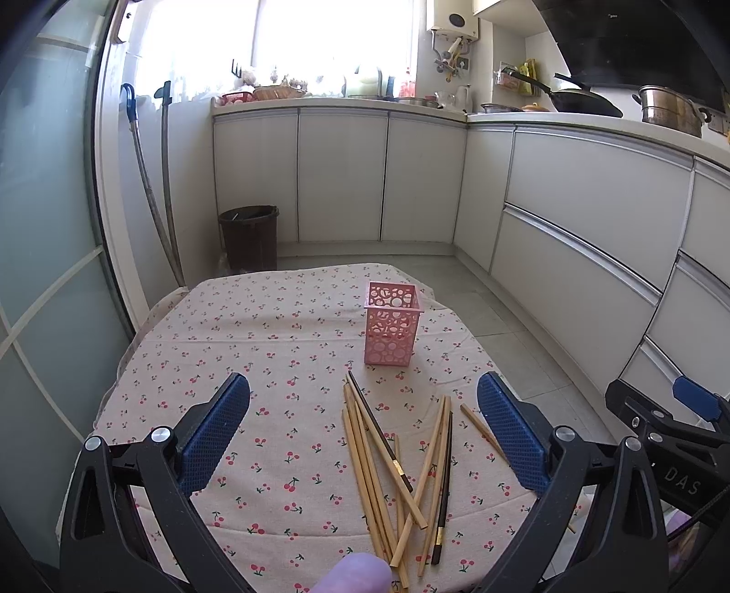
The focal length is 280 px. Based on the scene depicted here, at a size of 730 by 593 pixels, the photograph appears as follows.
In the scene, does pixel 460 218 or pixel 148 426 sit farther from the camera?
pixel 460 218

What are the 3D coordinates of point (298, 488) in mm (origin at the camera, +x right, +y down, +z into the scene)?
(-68, 197, 236)

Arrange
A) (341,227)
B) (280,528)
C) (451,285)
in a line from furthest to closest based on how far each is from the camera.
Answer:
(341,227), (451,285), (280,528)

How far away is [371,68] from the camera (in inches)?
48.33

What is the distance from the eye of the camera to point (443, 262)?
4.727 feet

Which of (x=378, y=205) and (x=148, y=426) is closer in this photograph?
(x=148, y=426)

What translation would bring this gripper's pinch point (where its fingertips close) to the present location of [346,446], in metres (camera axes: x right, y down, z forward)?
(-0.020, 0.134, 0.158)

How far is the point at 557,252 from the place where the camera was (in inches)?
28.42

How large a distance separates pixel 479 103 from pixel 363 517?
199.5cm

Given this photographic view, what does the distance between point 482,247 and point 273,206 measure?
94.8cm

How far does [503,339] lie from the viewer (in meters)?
0.893

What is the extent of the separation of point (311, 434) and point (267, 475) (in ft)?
0.246

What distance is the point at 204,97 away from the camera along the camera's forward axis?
808mm

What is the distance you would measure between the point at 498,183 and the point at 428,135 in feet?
1.375

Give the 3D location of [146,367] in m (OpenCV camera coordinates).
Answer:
(-0.356, 0.114, 0.348)

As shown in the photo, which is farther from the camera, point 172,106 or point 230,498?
point 172,106

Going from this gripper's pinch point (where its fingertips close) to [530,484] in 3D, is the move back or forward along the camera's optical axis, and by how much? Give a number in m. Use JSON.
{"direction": "back", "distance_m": 0.072}

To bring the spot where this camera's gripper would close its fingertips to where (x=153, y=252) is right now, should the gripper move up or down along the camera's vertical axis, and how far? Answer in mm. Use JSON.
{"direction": "up", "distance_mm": 165}

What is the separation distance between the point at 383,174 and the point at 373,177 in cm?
4.6

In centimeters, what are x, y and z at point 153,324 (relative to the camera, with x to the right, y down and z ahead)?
(-43.6, 5.4, 46.3)

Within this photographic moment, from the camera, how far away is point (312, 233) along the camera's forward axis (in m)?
1.324

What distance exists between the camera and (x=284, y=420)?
0.312 meters

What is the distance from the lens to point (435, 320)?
51.7 centimetres

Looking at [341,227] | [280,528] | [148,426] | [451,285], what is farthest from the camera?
[341,227]

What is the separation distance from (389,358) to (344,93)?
5.480 ft

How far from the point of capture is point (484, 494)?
228mm

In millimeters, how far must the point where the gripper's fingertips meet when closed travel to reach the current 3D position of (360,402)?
230
